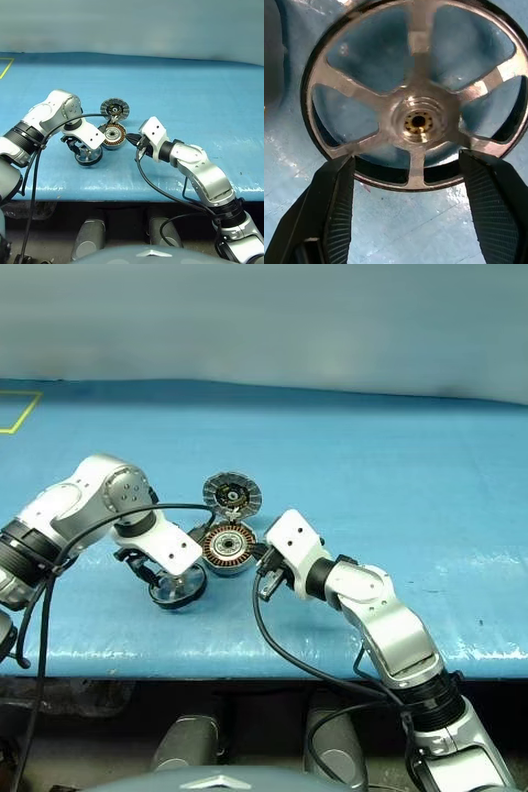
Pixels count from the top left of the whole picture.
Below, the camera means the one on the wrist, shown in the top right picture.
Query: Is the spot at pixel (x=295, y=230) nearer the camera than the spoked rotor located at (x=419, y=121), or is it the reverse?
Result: the spot at pixel (x=295, y=230)
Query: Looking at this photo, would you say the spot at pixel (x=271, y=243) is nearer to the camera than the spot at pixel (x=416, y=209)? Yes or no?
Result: yes
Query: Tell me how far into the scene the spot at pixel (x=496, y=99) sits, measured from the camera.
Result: 0.12 m
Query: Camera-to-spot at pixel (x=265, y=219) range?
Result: 0.15 m
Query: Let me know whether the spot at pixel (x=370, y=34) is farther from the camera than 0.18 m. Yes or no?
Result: no
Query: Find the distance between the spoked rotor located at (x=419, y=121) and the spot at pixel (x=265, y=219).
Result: 0.11 m
